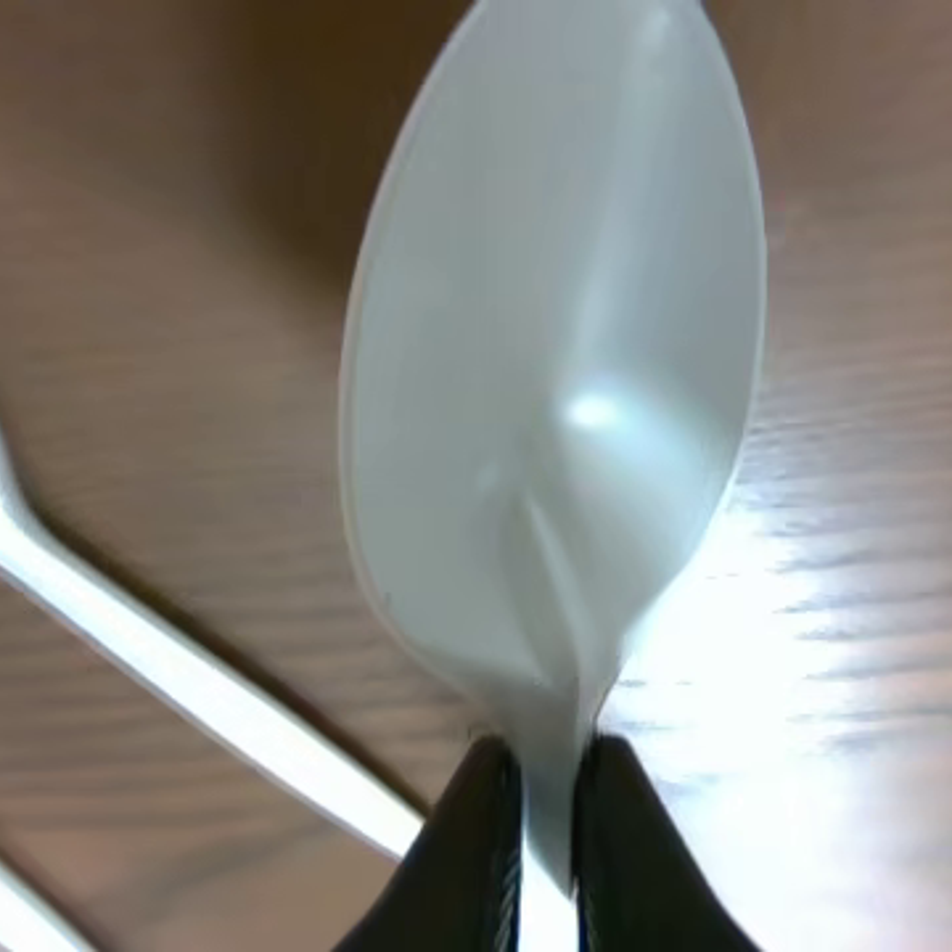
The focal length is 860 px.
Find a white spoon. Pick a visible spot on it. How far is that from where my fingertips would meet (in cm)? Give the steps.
Where the fingertips would meet: at (529, 781), depth ≈ 9.5 cm
White spoon: at (559, 302), depth ≈ 12.6 cm
Ahead = object depth − fingertip depth = 12.6 − 9.5 = 3.1 cm
Right of the fingertips ≈ 0.4 cm
Down from the fingertips ≈ -5.9 cm
Total distance = √(ahead² + right² + down²) = √(3.1² + 0.4² + (-5.9)²) = 6.7 cm
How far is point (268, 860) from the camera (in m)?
0.18
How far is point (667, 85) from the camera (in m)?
0.12
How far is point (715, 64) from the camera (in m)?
0.12
